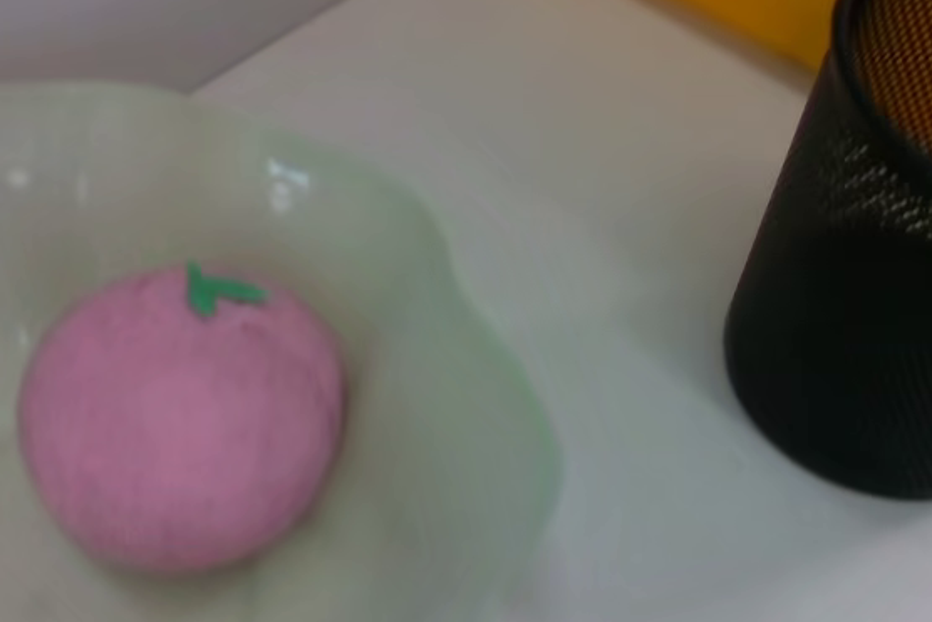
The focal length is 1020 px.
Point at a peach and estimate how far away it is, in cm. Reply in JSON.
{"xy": [180, 414], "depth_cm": 19.1}
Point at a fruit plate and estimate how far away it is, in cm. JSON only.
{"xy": [290, 185], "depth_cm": 23.7}
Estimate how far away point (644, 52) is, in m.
0.331
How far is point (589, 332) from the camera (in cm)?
27.0
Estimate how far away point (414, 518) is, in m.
0.216
